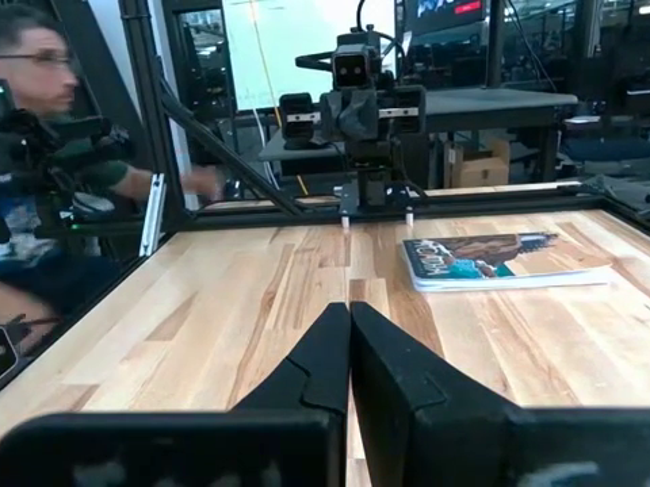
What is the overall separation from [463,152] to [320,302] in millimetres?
2897

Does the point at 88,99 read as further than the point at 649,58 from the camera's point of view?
Yes

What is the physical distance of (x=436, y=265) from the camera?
546 millimetres

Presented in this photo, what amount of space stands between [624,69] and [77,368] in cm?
236.8

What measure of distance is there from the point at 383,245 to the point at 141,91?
45.7cm

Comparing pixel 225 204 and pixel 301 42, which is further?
pixel 301 42

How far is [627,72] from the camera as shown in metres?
1.96

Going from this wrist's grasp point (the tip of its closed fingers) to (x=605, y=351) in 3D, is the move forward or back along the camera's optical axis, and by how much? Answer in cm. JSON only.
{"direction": "forward", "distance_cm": 27.4}

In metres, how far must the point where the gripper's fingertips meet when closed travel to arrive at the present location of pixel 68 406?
0.36

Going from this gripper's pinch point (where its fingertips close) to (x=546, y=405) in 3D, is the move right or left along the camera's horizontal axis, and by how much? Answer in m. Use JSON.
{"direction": "right", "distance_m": 0.156}

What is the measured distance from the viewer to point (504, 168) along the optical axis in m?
3.14

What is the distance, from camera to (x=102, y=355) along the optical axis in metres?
0.43

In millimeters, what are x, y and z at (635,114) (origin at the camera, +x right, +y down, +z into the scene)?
(1379, -574, 1984)

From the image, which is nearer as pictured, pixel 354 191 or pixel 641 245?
pixel 641 245

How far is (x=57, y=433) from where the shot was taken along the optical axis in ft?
0.11

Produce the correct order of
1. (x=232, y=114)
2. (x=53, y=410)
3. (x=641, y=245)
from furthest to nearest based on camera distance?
(x=232, y=114) > (x=641, y=245) > (x=53, y=410)

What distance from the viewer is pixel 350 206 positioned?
2.491 feet

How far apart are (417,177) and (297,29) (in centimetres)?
221.0

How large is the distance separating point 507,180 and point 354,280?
295.2 cm

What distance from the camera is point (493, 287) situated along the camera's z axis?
49.8 cm

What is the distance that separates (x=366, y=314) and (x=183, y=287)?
0.51 m

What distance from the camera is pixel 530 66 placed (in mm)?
3239

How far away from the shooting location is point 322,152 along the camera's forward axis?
1.07 meters

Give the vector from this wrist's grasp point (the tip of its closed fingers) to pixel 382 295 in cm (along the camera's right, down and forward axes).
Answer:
(5.8, 4.1, 39.5)

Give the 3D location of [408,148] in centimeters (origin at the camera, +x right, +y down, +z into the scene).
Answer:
(20.4, -23.5, 109.3)

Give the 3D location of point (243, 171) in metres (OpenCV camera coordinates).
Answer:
(-0.139, -0.122, 0.740)

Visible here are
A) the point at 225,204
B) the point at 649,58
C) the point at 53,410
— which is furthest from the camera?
the point at 649,58
